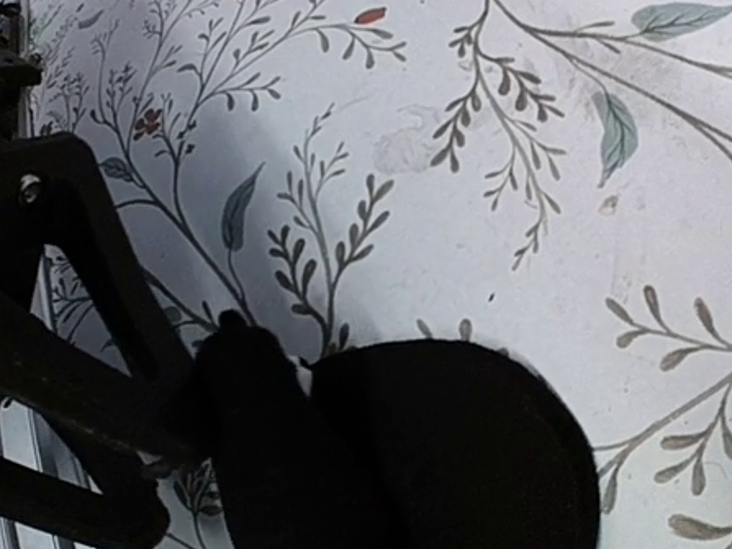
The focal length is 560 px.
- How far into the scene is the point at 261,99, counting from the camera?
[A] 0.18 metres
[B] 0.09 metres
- A
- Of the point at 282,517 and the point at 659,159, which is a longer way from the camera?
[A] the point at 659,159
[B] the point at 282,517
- A
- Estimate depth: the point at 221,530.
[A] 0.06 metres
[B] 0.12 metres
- B
